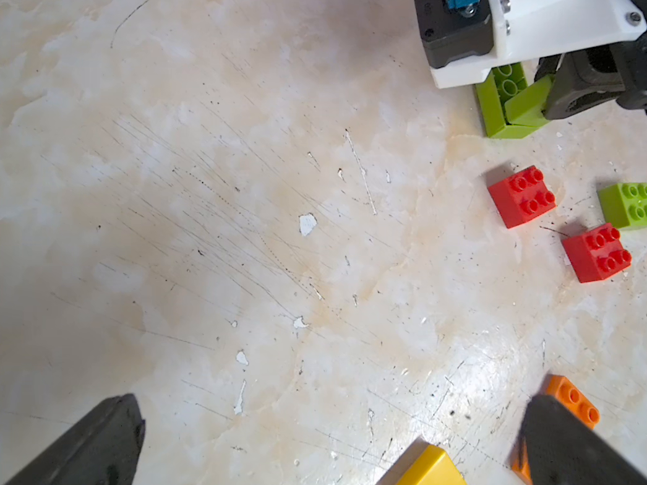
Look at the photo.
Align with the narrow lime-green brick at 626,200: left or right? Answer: right
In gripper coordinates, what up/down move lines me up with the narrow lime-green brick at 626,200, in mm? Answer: down 62
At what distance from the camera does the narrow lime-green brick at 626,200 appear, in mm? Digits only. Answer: 313
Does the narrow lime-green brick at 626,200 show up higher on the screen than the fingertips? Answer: yes
